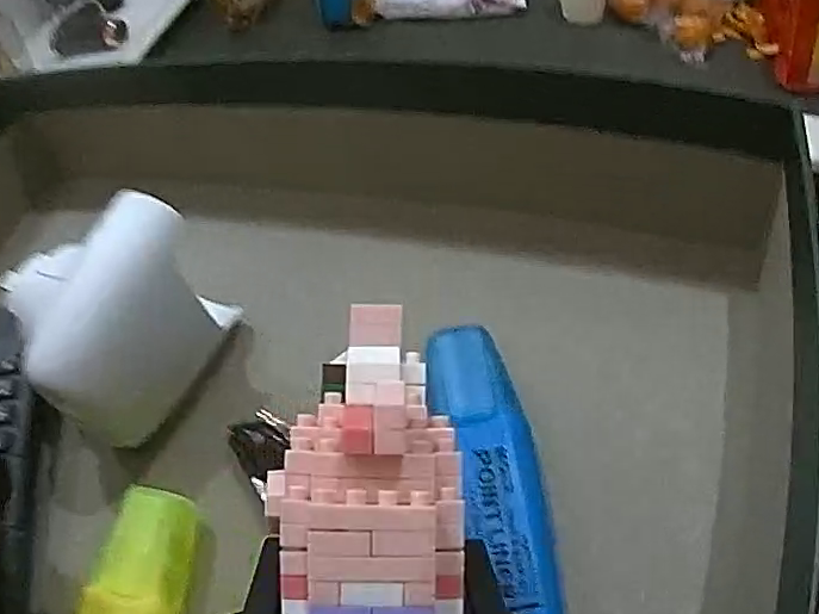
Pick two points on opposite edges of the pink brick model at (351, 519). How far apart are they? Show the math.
True size ≈ 2.5 cm
Opposite edges: (271, 519), (461, 519)
Size in the image = 461 − 271 = 190 px
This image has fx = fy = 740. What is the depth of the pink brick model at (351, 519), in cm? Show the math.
Depth = focal length × true size ÷ size in the image = 740 × 2.5 ÷ 190 = 9.7 cm
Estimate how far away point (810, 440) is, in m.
0.119
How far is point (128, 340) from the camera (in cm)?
17.7
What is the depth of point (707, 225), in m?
0.192
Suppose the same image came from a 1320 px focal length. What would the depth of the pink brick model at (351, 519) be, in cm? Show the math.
Depth = focal length × true size ÷ size in the image = 1320 × 2.5 ÷ 190 = 17.4 cm
